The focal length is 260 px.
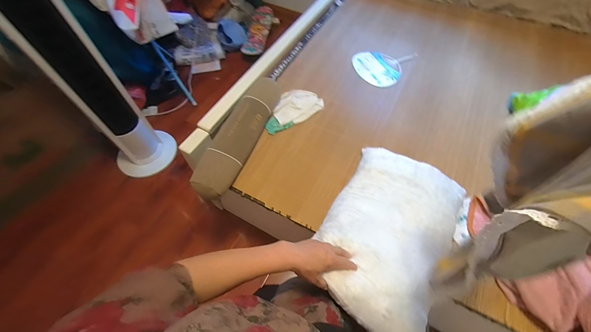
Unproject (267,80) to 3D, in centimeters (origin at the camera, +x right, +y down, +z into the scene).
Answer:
(-10.7, -32.6, 100.0)

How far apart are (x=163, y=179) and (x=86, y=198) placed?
1.311 ft

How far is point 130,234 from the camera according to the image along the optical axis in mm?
1177

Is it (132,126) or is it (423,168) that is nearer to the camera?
(423,168)

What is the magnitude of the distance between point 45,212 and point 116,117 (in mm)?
651

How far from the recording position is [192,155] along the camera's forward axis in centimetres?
82.4

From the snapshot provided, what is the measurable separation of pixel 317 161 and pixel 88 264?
1.07 metres

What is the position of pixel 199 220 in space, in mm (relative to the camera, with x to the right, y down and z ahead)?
(-467, 262, 1271)

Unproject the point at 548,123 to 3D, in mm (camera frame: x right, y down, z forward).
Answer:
(286, -48, 297)

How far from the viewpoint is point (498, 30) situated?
1296mm

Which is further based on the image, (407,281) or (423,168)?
(423,168)

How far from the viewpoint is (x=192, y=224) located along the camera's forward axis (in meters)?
1.26

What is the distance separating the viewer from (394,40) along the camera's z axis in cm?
127.2

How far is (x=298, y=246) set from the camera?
49.9 cm

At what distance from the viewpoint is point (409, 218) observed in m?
0.68

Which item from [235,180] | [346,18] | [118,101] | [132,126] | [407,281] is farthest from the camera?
[346,18]

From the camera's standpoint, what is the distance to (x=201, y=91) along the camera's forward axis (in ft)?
5.33

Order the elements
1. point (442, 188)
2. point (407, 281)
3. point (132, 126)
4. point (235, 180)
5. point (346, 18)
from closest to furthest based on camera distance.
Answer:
point (407, 281) → point (442, 188) → point (235, 180) → point (132, 126) → point (346, 18)

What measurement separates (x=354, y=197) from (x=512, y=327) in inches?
19.22

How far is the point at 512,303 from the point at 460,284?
16.70 inches

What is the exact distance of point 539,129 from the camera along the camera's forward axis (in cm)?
30.6

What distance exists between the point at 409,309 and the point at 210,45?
1.71 meters

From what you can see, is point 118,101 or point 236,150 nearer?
point 236,150
